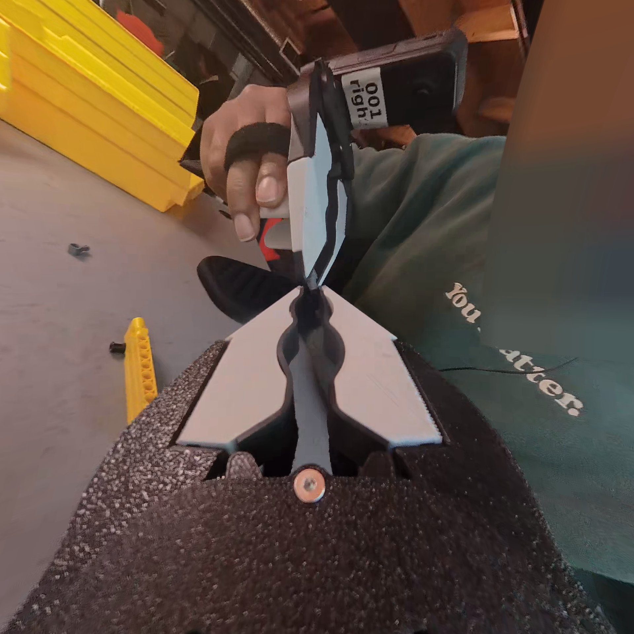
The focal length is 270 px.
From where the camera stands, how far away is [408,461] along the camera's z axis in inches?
2.37

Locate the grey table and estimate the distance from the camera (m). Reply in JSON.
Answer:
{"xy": [68, 308], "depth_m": 0.187}

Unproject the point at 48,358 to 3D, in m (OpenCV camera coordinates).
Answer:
(-0.157, 0.024, 0.156)

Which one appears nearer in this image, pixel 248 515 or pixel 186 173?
pixel 248 515

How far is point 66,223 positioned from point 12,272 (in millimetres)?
96

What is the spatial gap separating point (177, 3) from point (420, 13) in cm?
394.5

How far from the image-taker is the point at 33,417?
0.132m

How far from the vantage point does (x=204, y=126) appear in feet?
0.642

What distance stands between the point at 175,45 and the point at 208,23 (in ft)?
2.395

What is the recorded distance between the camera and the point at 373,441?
0.215ft

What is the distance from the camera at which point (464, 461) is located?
2.37 inches

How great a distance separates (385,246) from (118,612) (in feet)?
1.129

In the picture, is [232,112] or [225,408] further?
[232,112]

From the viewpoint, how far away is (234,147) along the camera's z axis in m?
0.159

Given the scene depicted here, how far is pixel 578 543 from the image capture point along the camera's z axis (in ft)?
0.545

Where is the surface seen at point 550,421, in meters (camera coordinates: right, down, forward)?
(0.162, 0.072, 0.185)

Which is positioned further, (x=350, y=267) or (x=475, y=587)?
(x=350, y=267)

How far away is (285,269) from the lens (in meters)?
0.525
